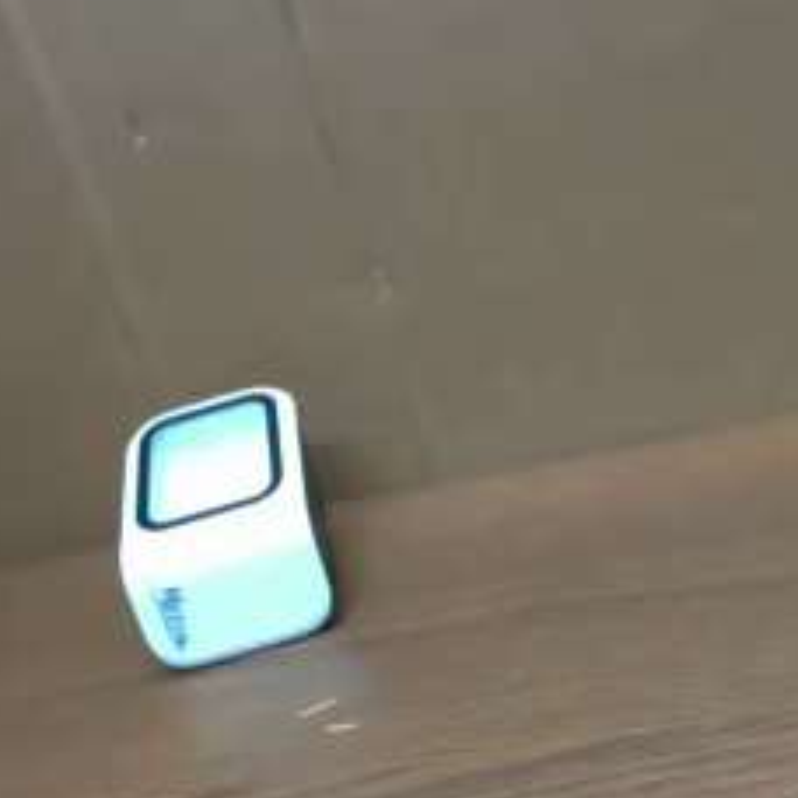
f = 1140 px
Prompt: Does the white box scanner stretch wider than 5 centimeters?
[1] Yes
[2] No
Response: [1] Yes

Prompt: Depth of the white box scanner from the viewer?
[1] 52.3 centimeters
[2] 31.8 centimeters
Response: [1] 52.3 centimeters

